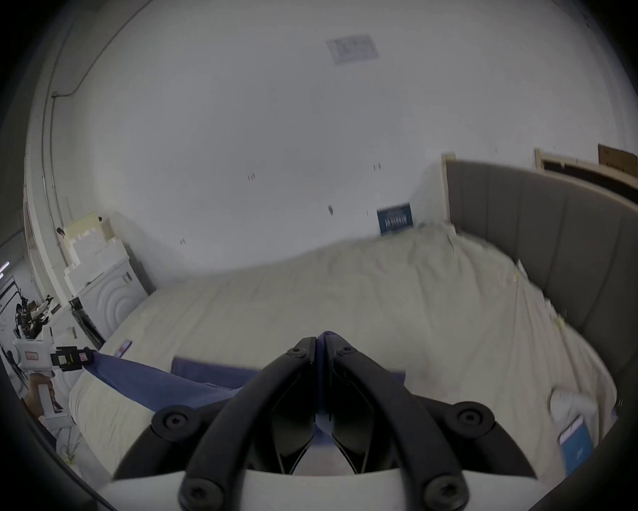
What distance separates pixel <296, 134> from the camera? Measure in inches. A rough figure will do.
32 in

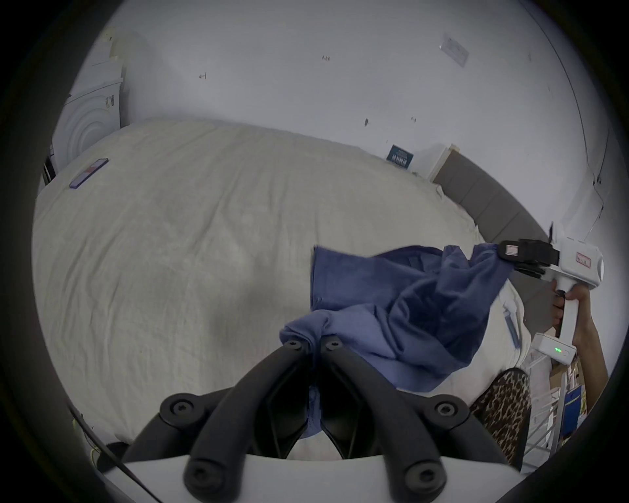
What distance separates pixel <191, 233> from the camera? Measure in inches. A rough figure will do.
10 in

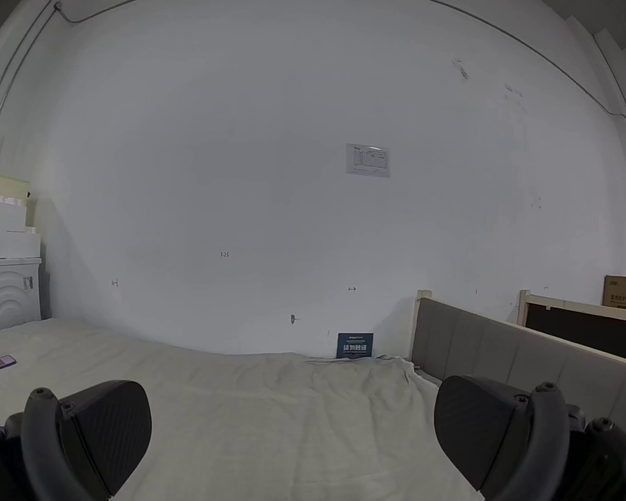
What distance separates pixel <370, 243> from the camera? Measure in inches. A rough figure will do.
48 in

